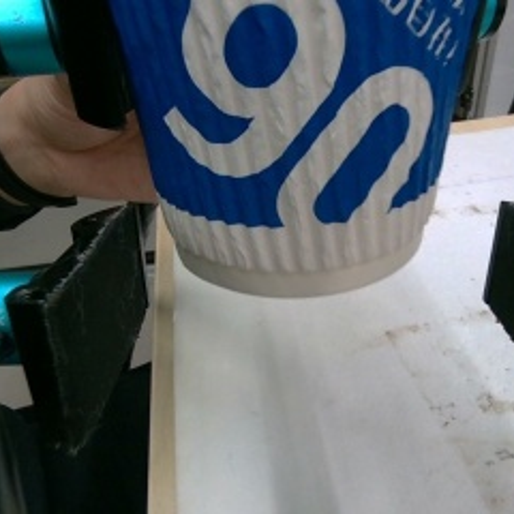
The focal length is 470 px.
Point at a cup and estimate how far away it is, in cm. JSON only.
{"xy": [294, 91], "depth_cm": 6.4}
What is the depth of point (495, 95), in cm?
189.3
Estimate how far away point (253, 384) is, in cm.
27.8
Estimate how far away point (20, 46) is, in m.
0.083
